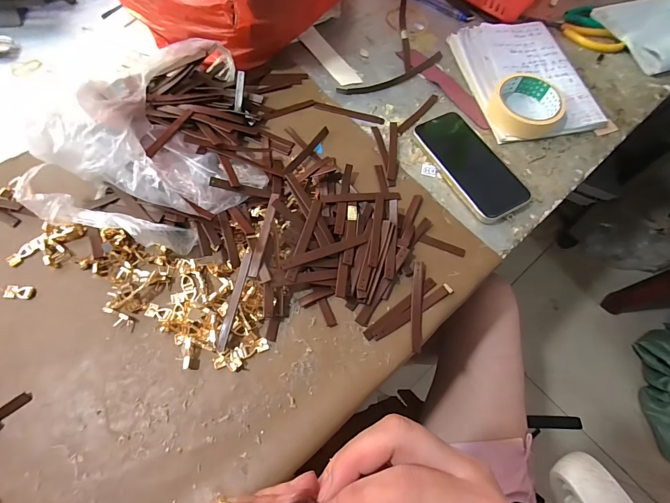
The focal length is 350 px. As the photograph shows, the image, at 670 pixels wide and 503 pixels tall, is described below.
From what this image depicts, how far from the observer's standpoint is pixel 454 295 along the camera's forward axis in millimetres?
359

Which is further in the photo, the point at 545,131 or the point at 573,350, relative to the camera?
the point at 573,350

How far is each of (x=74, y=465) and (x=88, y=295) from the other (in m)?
0.150

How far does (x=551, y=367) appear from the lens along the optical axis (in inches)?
42.31

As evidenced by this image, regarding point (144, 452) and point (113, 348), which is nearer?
point (144, 452)

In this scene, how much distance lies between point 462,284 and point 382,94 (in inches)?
11.50

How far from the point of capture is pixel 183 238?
13.72 inches

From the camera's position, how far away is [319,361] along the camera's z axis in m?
0.330

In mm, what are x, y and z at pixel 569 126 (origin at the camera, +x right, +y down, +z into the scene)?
(320, -171, 470)

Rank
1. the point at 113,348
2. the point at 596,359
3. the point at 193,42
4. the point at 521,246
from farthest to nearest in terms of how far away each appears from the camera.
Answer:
the point at 521,246 → the point at 596,359 → the point at 193,42 → the point at 113,348

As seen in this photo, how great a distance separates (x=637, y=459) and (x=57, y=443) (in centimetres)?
131.5

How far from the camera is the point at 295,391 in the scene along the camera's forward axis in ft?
1.041

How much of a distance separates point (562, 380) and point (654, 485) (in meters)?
0.306

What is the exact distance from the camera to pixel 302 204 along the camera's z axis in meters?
0.369

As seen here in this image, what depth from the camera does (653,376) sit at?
0.989 metres

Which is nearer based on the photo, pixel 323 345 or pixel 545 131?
pixel 323 345

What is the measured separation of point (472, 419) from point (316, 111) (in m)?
0.479

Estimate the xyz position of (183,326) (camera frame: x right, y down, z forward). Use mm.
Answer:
(-144, 72, 330)

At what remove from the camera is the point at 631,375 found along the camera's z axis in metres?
1.021

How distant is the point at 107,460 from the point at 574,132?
643mm

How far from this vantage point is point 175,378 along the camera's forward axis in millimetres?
318

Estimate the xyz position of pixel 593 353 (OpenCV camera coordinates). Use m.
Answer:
(0.776, 0.308, 1.037)

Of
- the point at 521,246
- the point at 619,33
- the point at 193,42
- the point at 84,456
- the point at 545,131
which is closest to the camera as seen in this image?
the point at 84,456
